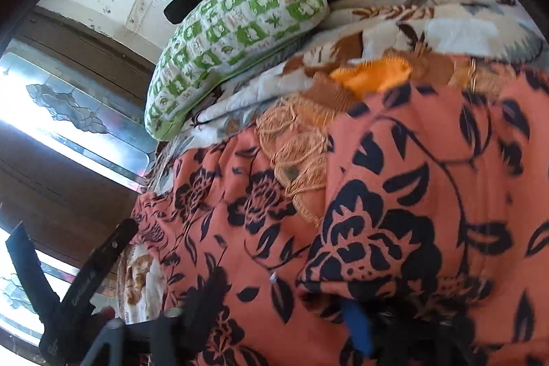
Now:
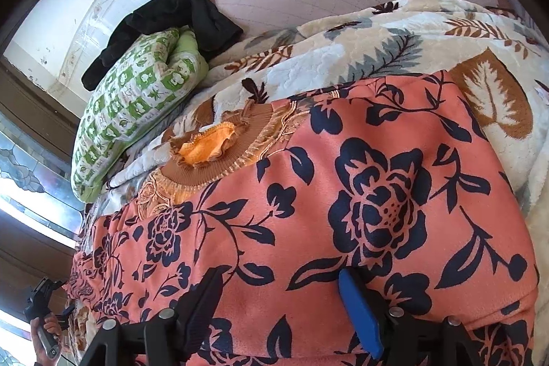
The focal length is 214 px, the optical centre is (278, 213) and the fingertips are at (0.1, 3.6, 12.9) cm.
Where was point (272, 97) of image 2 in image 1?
[438, 49]
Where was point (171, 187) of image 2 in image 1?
[324, 114]
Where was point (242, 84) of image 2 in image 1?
[399, 27]
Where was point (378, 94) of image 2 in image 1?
out of view
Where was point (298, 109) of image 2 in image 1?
[479, 69]
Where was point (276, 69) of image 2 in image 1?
[436, 23]
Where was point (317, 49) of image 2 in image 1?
[471, 19]
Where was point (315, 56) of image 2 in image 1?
[472, 25]
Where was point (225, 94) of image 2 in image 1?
[376, 33]
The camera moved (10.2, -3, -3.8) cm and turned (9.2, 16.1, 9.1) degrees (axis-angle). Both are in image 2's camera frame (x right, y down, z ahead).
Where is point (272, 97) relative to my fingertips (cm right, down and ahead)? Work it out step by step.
Match in image 1: (438, 49)
Lens distortion: too large to triangulate
Estimated depth ≈ 22.6 cm
Right of the camera ≈ -0.6 cm
Down from the camera ≈ -13.7 cm
From the fingertips = (right, down, depth) − fingertips = (-0.6, -13.7, 22.6) − (0.1, 3.6, 12.9) = (-0.7, -17.3, 9.7) cm
Between the fingers? no
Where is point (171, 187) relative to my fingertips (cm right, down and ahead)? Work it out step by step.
Match in image 1: (324, 114)
Lens distortion: too large to triangulate
Estimated depth ≈ 22.2 cm
Right of the camera ≈ -12.3 cm
Down from the camera ≈ -3.0 cm
From the fingertips = (right, down, depth) − fingertips = (-12.3, -3.0, 22.2) − (0.1, 3.6, 12.9) = (-12.4, -6.6, 9.3) cm
Between the fingers? no
